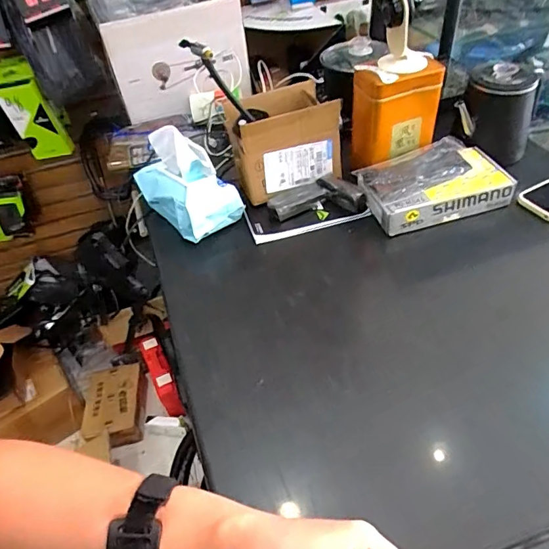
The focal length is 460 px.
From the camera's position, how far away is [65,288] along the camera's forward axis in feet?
4.934

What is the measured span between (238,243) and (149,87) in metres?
0.512

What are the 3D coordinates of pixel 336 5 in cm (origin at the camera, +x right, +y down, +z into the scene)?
(18.5, -80.3, 136.0)

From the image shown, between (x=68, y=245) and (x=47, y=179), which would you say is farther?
(x=68, y=245)

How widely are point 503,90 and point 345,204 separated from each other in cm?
35.2

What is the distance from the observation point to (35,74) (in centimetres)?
105.9

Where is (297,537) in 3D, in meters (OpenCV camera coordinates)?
(0.015, 0.172, 0.297)

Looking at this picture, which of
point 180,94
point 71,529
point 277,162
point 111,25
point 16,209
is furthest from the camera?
point 16,209

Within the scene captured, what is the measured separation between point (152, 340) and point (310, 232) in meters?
0.934

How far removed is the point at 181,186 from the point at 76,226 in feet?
2.987

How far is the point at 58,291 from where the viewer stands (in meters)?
1.518

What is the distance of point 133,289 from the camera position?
1.481 metres

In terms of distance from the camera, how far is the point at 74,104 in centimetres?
122.7

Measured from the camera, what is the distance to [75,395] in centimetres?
141.5

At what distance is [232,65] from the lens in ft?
3.568

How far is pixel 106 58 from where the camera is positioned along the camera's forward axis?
1.073 meters

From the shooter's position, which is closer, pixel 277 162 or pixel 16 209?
pixel 277 162

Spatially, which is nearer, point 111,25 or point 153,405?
point 111,25

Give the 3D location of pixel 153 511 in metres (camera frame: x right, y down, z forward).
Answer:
(-0.083, 0.164, 0.314)

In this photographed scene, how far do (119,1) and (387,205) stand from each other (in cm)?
82.2

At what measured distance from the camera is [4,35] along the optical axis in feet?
3.256

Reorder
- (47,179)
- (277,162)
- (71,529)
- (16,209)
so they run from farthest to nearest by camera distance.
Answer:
(47,179)
(16,209)
(277,162)
(71,529)

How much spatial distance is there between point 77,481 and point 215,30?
1.001 meters
